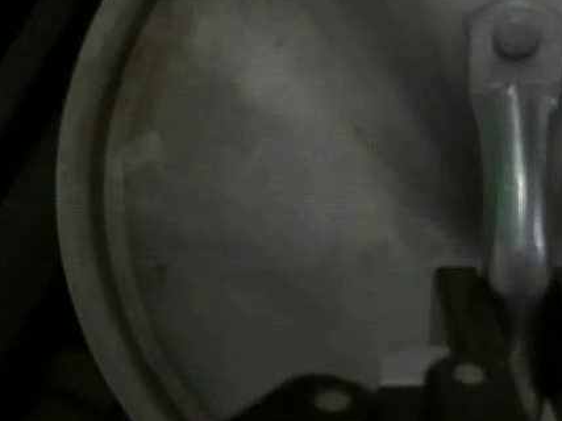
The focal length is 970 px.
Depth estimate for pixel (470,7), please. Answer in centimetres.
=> 17.8cm
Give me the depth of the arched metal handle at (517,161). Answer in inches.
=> 6.5in
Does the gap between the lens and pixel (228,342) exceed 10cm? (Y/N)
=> Y
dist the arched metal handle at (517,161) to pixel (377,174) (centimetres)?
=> 3.0cm
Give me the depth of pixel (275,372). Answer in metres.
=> 0.194m
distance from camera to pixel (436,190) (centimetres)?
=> 18.3cm
